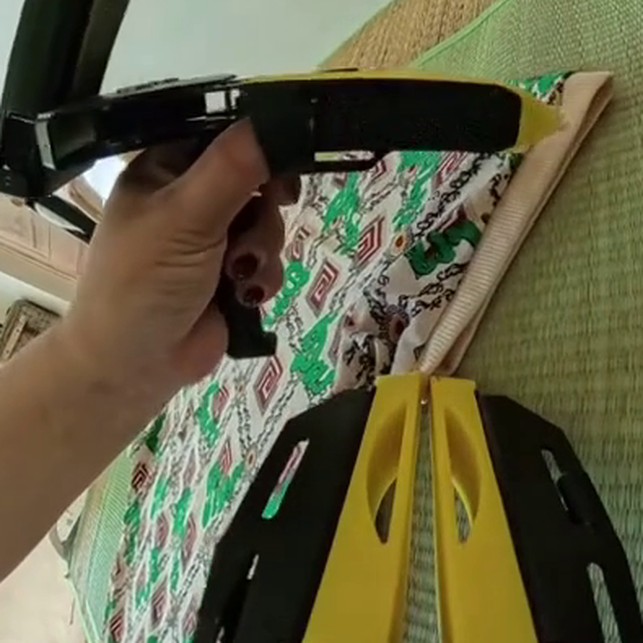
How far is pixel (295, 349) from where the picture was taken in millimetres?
349 mm
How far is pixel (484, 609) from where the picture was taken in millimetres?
56 mm
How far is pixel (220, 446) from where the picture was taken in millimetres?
400 mm
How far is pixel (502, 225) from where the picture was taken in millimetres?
189 mm
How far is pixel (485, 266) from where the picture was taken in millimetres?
187 mm
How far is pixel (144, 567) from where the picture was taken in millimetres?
498 mm
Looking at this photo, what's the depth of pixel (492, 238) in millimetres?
190 mm
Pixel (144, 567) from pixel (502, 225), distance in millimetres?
549 mm
